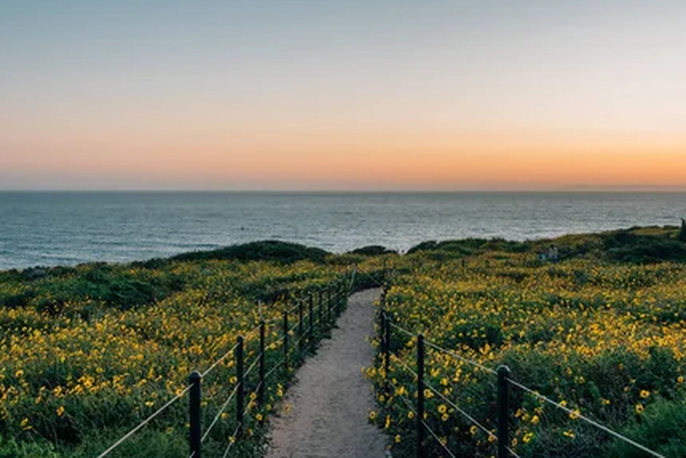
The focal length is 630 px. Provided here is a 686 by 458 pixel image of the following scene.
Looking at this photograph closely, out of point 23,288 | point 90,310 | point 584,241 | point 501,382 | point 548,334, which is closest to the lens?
point 501,382

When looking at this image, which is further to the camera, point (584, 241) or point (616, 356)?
point (584, 241)

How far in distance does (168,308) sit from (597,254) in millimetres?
26678

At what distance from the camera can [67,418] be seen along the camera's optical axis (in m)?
7.75

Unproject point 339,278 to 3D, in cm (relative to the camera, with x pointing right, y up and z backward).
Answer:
(-17, -215, -2760)

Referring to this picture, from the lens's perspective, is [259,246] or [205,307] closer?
[205,307]

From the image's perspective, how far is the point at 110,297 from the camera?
22.8 meters

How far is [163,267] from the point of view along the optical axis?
119 feet

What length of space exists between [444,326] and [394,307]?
4078 millimetres

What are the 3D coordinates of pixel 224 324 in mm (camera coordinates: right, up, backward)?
(-3027, -2443, -16267)

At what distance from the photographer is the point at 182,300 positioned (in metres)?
22.1

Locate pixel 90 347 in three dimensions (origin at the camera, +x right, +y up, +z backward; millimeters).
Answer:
(-4874, -2278, -12348)

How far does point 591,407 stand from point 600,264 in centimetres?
2676

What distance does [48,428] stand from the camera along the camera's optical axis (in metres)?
7.50

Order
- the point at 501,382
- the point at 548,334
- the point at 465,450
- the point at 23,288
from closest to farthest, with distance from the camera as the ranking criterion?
the point at 501,382 → the point at 465,450 → the point at 548,334 → the point at 23,288

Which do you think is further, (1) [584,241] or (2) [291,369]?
(1) [584,241]

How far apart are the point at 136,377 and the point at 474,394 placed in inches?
200

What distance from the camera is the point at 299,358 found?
14.2m

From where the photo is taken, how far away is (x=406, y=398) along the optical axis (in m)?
9.40

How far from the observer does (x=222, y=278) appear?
28.2 m

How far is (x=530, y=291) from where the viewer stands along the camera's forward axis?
21143 mm

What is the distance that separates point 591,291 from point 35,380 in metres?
17.2

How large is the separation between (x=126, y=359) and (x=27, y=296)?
1384 cm
